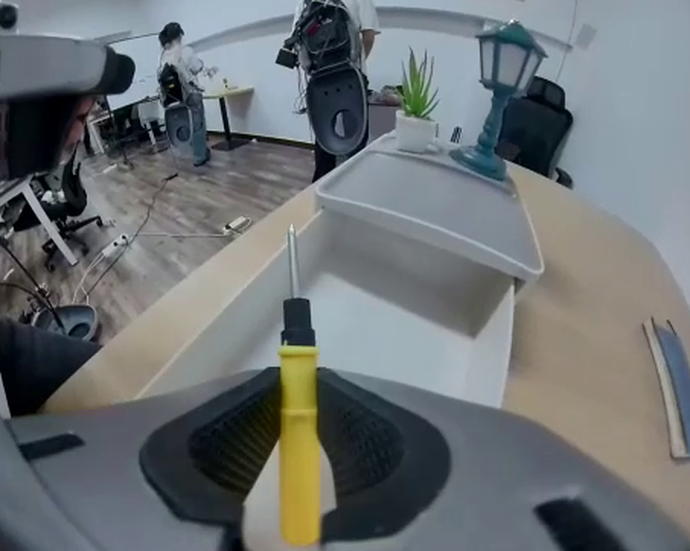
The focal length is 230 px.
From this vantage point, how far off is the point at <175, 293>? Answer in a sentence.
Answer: It's roughly 19.9 centimetres from the lens.
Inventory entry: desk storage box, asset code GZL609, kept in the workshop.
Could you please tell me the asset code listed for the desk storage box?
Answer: The asset code listed is GZL609.
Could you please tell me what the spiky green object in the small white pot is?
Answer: It is a potted plant that looks like a succulent.
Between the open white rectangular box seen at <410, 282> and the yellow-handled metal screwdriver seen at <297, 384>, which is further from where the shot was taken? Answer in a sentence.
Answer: The open white rectangular box is the more distant one.
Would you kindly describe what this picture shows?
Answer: A gripper holds a yellow-handled screwdriver over an open white box on a wooden table, with a potted plant and a teal lantern-style lamp beyond it and people wearing backpack-like gear in the room behind.
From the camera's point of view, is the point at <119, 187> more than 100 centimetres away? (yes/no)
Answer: yes
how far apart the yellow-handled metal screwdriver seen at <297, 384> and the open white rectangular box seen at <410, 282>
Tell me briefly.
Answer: About 14.8 centimetres.
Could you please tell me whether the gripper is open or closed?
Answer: The gripper is closed around the object it is holding.
